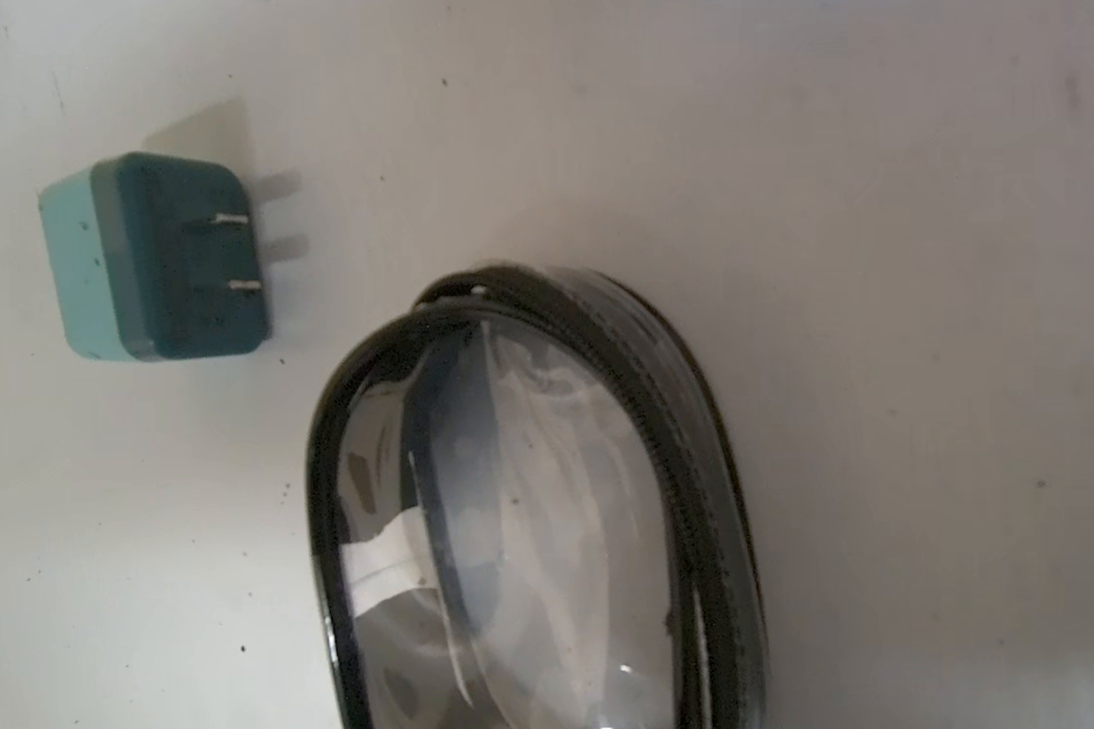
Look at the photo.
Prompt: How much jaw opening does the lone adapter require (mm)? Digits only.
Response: 48

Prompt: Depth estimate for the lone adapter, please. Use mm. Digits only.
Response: 137

